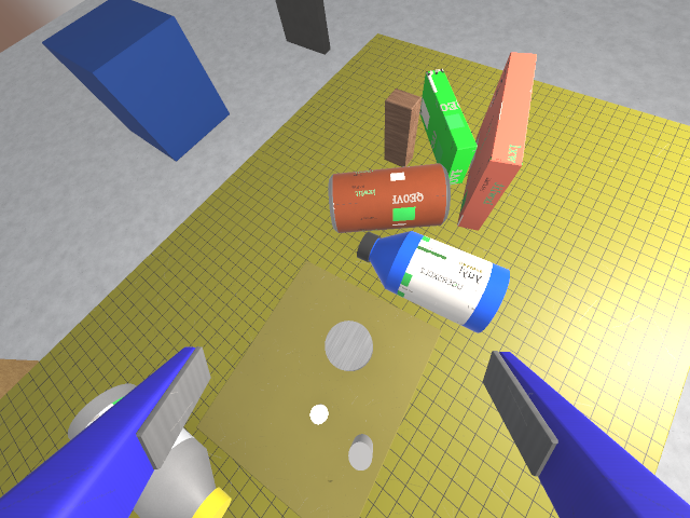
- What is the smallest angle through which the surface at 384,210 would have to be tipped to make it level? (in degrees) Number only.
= 55
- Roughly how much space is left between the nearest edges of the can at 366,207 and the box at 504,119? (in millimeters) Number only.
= 19
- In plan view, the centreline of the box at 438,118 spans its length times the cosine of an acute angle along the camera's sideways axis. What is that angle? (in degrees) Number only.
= 82
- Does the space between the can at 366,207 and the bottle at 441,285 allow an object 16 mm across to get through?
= No.
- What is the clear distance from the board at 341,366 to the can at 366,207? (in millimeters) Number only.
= 44
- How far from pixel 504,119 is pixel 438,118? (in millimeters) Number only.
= 104
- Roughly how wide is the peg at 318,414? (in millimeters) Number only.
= 15
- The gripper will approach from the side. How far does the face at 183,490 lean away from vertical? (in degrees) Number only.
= 52
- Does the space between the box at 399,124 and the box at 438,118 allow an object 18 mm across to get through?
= Yes.
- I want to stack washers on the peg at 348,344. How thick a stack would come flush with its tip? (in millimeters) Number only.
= 17
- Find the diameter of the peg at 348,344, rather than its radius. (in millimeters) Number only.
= 45
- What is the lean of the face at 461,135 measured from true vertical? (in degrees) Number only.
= 90
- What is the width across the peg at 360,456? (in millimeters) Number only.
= 18
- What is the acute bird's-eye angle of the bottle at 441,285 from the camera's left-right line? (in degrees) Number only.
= 29
